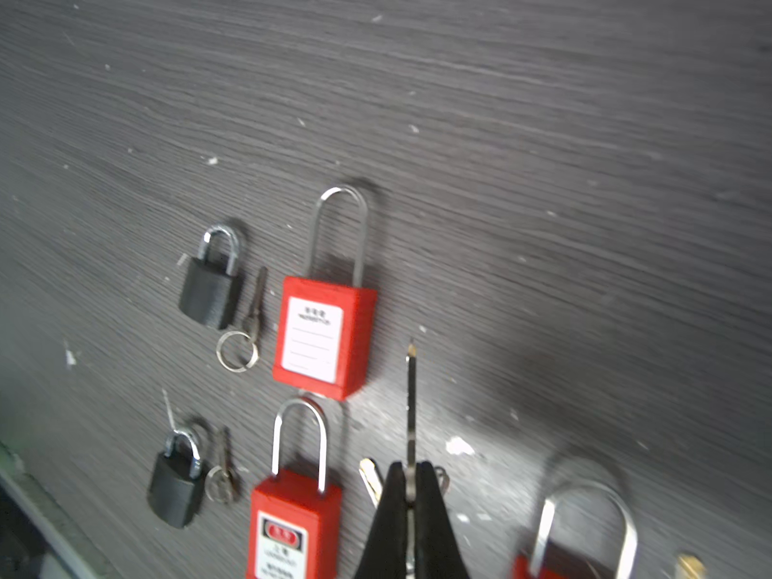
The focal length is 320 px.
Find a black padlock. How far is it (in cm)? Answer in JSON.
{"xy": [211, 290], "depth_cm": 17.2}
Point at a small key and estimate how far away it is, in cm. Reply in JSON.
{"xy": [220, 483], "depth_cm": 18.3}
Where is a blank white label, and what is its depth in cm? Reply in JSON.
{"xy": [313, 320], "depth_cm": 14.1}
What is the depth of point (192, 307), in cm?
17.5
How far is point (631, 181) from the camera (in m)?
0.118
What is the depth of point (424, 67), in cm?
14.3
